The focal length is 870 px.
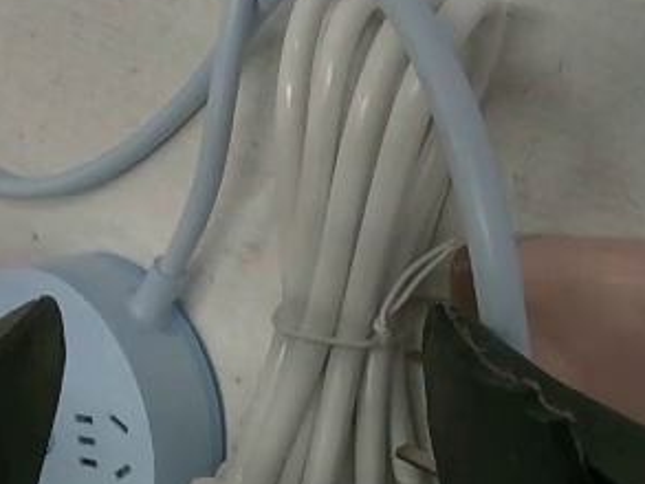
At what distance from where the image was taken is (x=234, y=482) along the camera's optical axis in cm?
20.0

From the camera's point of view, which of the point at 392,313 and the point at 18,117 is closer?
the point at 392,313

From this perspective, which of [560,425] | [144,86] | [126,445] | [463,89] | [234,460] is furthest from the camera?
[144,86]

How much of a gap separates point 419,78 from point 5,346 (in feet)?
0.284

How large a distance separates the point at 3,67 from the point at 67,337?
0.108 m

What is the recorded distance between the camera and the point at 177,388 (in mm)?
236

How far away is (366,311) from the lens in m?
0.187

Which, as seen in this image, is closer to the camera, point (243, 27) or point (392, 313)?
point (392, 313)

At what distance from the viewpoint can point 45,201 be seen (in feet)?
0.946

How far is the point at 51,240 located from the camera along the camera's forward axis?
0.287 meters

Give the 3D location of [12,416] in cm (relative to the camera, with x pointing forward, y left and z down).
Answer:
(12.1, 4.4, 2.5)

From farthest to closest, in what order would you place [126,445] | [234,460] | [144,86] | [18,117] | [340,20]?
[18,117], [144,86], [126,445], [234,460], [340,20]

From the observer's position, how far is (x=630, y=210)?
0.181 meters

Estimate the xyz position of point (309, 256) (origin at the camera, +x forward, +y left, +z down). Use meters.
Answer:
(0.188, 0.003, 0.003)

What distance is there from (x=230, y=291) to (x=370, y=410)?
66 millimetres

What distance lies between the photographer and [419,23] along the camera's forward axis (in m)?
0.159

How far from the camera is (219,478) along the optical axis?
0.218m

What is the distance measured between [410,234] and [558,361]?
0.133 ft

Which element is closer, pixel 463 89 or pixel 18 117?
pixel 463 89

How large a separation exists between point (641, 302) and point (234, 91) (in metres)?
0.115

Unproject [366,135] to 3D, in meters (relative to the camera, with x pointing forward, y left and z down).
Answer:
(0.176, -0.009, -0.022)

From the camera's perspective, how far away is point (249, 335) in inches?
9.56
